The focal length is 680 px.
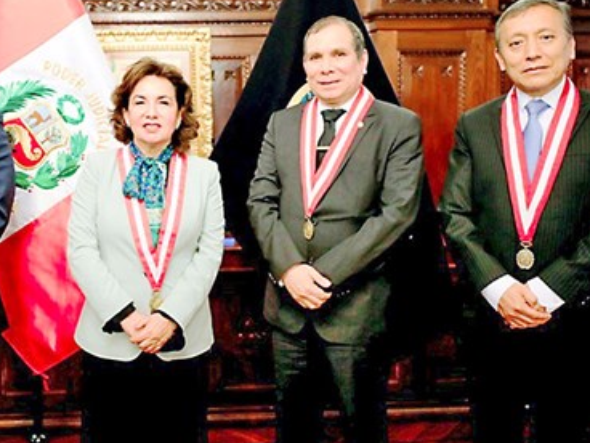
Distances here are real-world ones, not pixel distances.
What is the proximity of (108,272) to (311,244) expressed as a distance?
591 mm

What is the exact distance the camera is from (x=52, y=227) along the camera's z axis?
88.9 inches

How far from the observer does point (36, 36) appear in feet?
7.45

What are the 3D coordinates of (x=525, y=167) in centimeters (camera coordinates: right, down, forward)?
(63, -15, 193)

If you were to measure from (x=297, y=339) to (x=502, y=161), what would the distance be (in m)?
0.78

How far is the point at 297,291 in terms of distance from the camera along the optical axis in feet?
6.37

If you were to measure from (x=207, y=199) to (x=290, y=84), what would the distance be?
0.58 meters

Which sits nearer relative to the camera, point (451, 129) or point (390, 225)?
point (390, 225)

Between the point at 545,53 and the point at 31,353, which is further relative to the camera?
the point at 31,353

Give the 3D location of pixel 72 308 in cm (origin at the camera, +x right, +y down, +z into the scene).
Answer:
(-76, 30, 228)

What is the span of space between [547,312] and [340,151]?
70cm

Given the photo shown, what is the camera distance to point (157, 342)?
72.4 inches

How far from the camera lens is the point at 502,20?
1.95 metres

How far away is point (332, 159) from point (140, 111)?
57cm

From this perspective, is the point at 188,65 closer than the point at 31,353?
No

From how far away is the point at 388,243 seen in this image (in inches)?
77.4

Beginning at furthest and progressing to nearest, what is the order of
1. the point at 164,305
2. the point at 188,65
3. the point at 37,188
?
the point at 188,65 → the point at 37,188 → the point at 164,305

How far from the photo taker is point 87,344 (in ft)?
6.24

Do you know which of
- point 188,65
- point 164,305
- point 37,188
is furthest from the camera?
point 188,65

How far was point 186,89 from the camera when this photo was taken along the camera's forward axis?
6.47 feet

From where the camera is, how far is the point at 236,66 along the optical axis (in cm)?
366

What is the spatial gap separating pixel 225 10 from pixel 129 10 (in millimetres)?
513

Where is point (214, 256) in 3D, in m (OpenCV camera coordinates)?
(-0.23, 0.10, 1.95)
